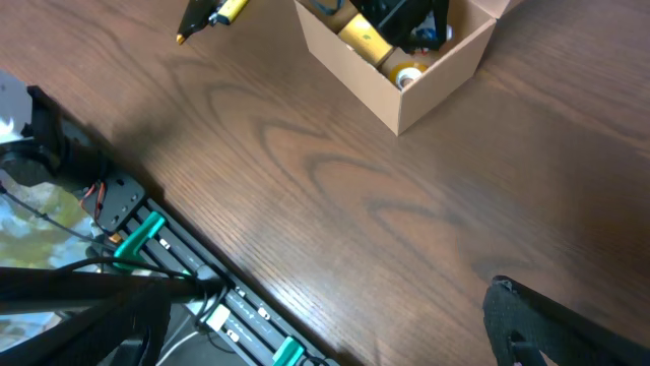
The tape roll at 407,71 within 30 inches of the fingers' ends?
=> yep
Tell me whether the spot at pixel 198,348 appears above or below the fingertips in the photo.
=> below
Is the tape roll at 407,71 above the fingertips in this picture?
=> yep
